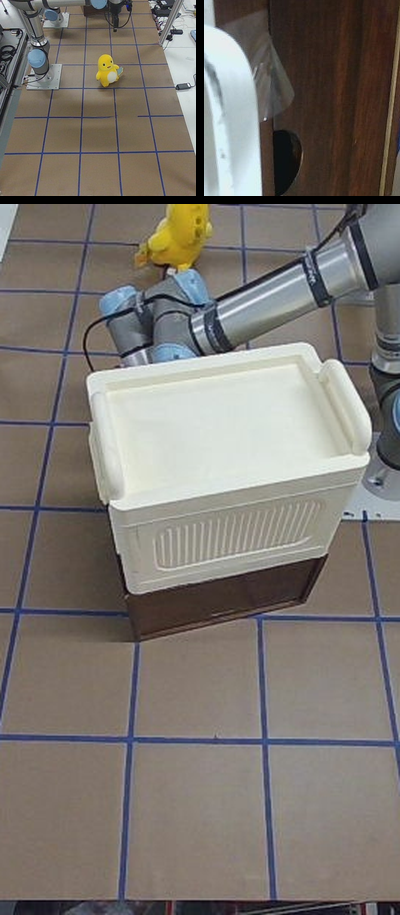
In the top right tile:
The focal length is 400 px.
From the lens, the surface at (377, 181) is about 27cm away.
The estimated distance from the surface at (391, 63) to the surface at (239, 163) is 14cm.
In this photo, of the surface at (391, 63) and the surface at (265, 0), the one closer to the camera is the surface at (265, 0).
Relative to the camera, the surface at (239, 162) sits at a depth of 12cm.
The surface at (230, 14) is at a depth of 15cm.
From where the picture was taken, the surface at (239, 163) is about 12cm away.
